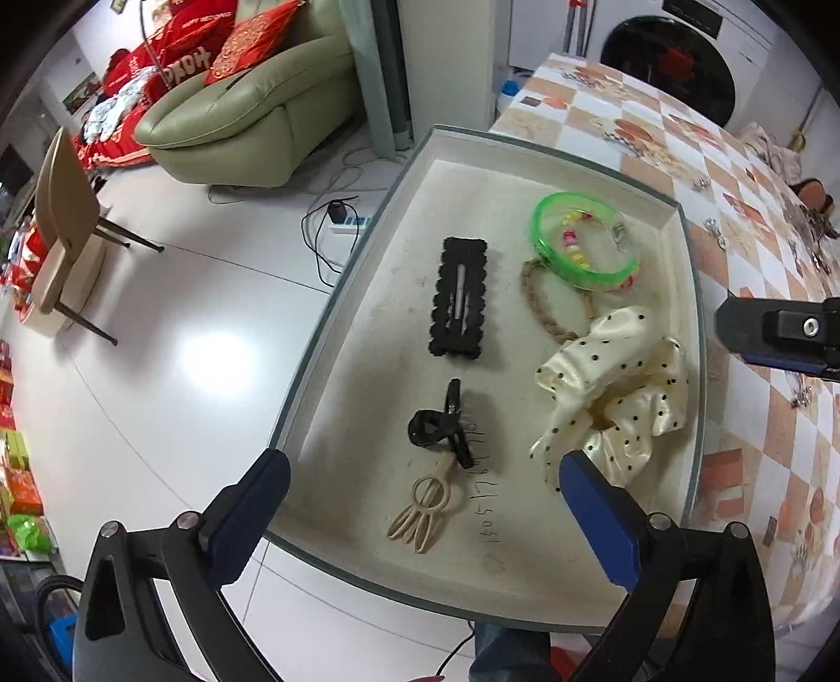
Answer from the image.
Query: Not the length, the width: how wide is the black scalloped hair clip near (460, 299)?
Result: 2.9 cm.
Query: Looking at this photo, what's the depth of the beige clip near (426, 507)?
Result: 14.7 cm.
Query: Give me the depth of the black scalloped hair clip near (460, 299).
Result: 17.9 cm.
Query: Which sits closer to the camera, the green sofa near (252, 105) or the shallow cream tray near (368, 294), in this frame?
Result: The shallow cream tray.
